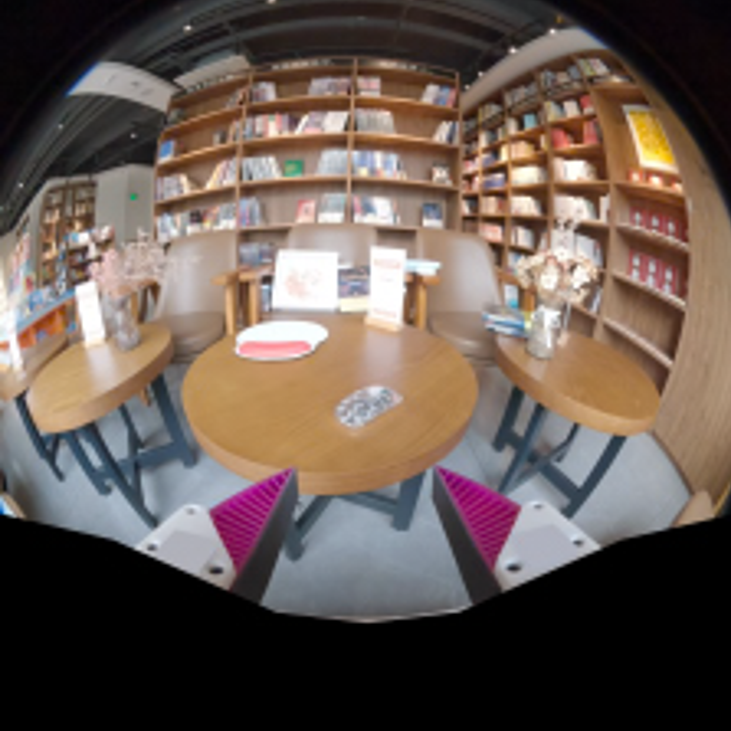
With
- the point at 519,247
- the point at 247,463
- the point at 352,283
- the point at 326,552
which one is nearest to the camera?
the point at 247,463

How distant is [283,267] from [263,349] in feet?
2.63

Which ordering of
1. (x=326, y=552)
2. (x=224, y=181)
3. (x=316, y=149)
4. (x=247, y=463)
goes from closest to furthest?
(x=247, y=463), (x=326, y=552), (x=224, y=181), (x=316, y=149)

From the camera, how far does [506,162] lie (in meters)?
2.48

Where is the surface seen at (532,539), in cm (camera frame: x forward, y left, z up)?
(7.3, -5.8, -6.1)

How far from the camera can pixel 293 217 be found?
2193 millimetres

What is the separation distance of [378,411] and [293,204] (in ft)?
7.63

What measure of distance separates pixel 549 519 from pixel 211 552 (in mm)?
123

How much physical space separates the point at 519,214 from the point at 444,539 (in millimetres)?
3197

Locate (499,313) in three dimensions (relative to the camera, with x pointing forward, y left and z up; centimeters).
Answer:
(86.1, -44.2, 17.2)

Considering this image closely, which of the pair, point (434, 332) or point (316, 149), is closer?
point (434, 332)

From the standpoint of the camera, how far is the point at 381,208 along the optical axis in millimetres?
1979

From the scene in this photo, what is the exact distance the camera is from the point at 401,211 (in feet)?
7.26

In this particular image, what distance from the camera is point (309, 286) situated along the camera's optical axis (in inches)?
49.56

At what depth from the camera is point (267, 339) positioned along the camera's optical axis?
27.04 inches

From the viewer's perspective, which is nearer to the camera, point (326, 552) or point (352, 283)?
point (326, 552)

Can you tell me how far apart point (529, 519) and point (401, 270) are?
693 millimetres

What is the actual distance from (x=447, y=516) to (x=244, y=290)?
1.50 meters

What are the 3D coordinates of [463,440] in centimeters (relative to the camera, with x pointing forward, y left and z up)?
(117.1, -42.8, -32.9)

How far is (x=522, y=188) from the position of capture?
7.787 feet

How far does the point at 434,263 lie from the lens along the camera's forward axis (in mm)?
1053

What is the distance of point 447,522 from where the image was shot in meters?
0.12

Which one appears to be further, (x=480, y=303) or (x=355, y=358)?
(x=480, y=303)
